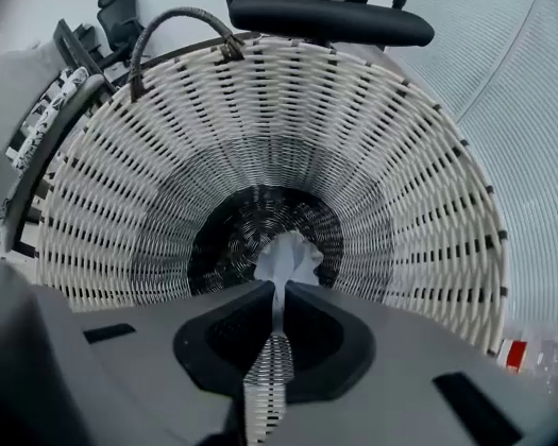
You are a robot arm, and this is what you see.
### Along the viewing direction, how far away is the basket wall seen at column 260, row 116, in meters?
0.196

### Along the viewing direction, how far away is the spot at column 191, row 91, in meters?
0.137

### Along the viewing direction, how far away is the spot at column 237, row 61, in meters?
0.120

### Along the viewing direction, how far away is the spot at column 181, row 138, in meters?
0.184

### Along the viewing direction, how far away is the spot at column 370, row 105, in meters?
0.139

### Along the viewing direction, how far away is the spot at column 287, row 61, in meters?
0.125

